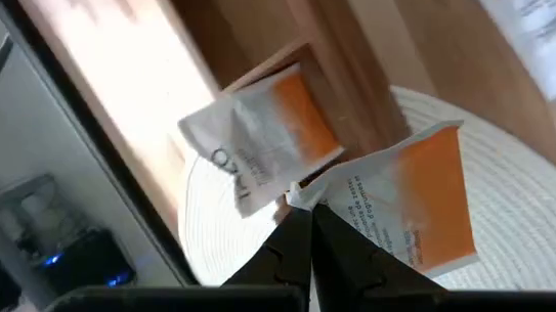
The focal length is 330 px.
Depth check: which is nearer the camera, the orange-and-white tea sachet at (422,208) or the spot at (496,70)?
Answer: The orange-and-white tea sachet at (422,208) is nearer the lens.
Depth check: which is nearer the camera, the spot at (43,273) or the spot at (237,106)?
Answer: The spot at (237,106) is nearer the lens.
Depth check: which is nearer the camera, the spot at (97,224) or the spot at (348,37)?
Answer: The spot at (348,37) is nearer the lens.
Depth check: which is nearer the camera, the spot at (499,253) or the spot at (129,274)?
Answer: The spot at (499,253) is nearer the lens.
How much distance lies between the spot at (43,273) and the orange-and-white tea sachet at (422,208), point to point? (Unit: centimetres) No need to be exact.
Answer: Around 269 centimeters.
